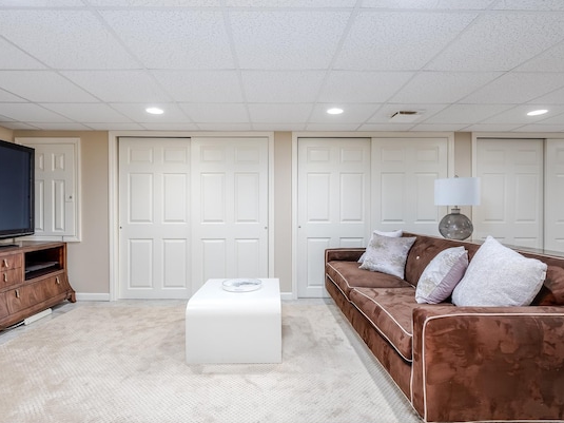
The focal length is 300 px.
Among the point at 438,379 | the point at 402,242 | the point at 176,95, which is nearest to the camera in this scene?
the point at 438,379

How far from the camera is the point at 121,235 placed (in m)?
3.91

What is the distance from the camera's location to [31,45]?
1.84 m

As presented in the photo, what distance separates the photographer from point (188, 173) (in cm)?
394

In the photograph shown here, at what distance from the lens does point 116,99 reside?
273 cm

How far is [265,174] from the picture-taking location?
3947 mm

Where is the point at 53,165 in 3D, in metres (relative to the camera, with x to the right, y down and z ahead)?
(-2.86, -0.58, 3.82)

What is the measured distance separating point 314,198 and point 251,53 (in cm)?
230

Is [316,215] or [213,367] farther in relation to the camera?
[316,215]

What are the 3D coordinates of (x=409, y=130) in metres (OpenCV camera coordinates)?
(1.61, -1.02, 3.84)

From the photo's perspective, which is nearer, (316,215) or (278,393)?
(278,393)

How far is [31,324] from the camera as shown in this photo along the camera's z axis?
3.00 metres

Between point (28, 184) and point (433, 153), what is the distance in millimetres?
4855

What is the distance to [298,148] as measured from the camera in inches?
156

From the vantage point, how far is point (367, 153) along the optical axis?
400 centimetres

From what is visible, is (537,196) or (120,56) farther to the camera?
(537,196)

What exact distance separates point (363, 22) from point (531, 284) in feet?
5.24

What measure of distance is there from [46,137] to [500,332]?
482cm

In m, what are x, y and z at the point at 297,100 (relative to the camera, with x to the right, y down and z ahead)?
(0.14, -0.99, 2.75)

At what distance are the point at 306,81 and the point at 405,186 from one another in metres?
2.27

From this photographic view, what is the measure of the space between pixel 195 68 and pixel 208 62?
0.13 m

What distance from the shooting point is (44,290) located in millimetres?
3302

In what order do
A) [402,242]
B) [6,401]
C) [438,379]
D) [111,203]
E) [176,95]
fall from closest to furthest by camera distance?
[438,379], [6,401], [176,95], [402,242], [111,203]
